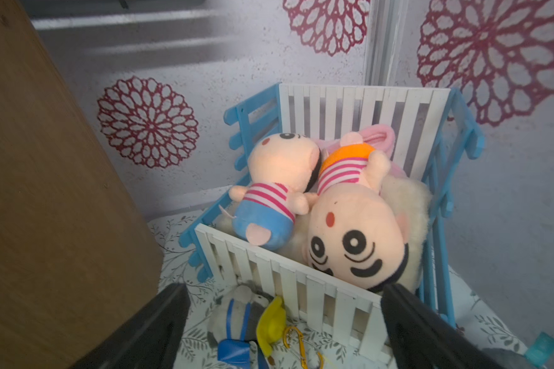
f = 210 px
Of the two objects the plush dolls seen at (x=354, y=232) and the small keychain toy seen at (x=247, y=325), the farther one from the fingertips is the small keychain toy.
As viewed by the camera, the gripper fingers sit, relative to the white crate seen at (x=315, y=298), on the left.
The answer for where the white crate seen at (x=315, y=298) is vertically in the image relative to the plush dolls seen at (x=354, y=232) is down.
